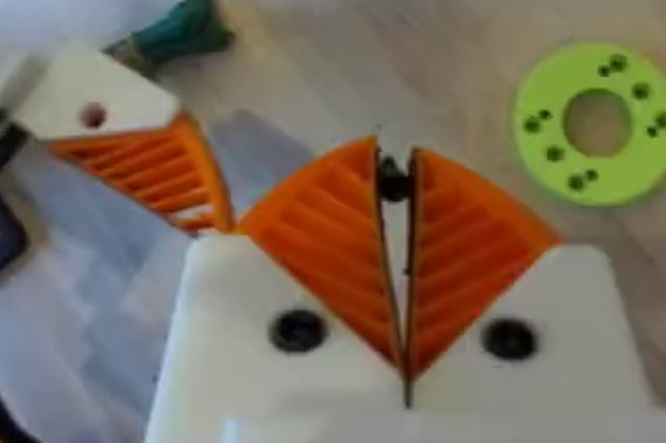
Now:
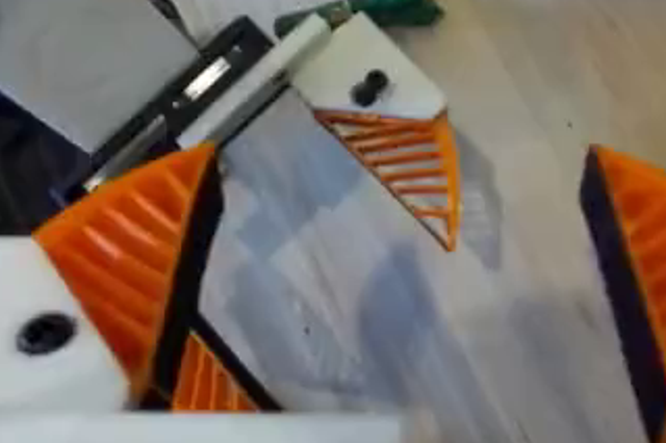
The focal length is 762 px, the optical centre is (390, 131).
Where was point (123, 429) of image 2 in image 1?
on the gripper
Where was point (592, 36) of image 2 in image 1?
[383, 35]
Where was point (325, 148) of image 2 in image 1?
hidden
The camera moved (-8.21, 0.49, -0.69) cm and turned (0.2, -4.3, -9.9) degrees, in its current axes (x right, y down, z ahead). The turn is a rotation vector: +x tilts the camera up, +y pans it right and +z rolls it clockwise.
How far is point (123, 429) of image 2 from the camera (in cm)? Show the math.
Match in image 1: it moves with the camera, so can't triangulate
Depth: about 12.2 cm
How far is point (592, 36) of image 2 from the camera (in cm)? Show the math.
Match in image 1: (383, 35)
Lens distortion: small
Without the rotation = (383, 35) rotated by (-0.2, 4.3, 9.9) degrees = (456, 43)
Shift in x = 456 - 592 = -136 px
Pixels from centre = 456 - 390 = 66 px
Depth = (focal length * move right - pixels from centre * move ahead) / shift = (762 * (-8.21) - 66 * (-0.69)) / (-136) = (-6256.02 - (-45.54)) / (-136) = -6210.48 / (-136) = 45.7 cm
